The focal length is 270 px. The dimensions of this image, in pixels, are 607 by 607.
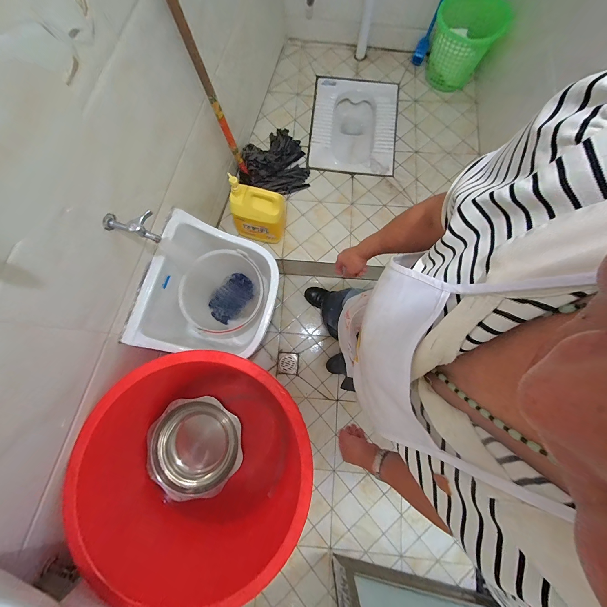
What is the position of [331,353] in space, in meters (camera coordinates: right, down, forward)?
(0.134, 0.245, 1.297)

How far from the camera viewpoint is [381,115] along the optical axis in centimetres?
131.9

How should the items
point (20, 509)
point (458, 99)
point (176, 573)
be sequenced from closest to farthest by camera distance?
1. point (20, 509)
2. point (176, 573)
3. point (458, 99)

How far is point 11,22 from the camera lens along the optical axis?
15.96 inches

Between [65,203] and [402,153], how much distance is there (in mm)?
1312

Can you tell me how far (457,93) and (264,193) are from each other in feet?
3.455

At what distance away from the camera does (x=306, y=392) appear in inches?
49.91

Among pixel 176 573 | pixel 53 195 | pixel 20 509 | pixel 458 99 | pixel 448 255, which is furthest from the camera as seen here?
pixel 458 99

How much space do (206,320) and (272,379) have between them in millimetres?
428

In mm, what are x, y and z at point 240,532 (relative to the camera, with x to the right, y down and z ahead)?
(-215, 784, 916)

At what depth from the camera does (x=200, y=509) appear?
95.9cm

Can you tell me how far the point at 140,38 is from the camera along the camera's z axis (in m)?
0.635

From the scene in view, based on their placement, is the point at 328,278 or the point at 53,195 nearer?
the point at 53,195

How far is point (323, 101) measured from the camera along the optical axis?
1.338m

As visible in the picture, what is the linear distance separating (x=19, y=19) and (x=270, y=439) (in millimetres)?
1246

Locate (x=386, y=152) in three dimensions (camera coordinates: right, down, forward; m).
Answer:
(0.398, -0.721, 1.275)

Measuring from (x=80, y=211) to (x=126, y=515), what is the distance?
0.924 meters

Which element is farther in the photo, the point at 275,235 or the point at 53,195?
the point at 275,235

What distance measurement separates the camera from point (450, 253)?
264mm

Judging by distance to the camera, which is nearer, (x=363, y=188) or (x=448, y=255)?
(x=448, y=255)

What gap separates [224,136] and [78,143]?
1.587 feet

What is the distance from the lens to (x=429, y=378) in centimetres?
25.3

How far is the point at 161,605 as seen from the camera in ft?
2.383
